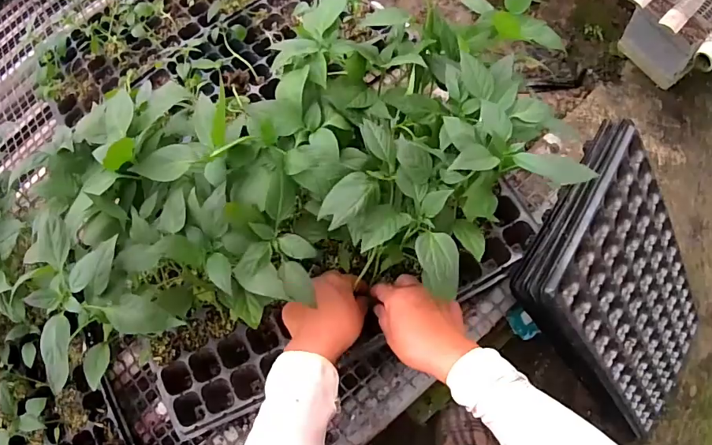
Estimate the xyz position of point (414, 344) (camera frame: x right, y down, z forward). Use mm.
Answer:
(56, 118, 458)

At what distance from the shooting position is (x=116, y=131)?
435 millimetres

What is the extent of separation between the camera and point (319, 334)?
1.518 ft

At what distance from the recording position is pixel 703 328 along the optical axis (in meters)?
0.834

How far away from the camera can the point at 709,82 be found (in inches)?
44.28

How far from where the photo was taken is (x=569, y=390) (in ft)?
2.533

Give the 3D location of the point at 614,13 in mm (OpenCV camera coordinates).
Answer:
(909, -759, 1440)

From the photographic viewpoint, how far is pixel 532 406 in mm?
395

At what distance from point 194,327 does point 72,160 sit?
26.5 cm

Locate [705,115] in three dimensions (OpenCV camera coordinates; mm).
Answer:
(958, -304, 1065)

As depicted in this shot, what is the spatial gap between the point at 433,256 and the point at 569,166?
15.2cm

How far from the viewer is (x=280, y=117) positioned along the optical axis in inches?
17.40

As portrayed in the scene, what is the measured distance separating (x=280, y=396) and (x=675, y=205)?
102.2 centimetres

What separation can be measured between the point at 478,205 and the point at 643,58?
101.9 centimetres

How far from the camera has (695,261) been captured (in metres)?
0.905

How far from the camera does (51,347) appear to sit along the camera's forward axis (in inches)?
12.97

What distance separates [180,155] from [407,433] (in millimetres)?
630
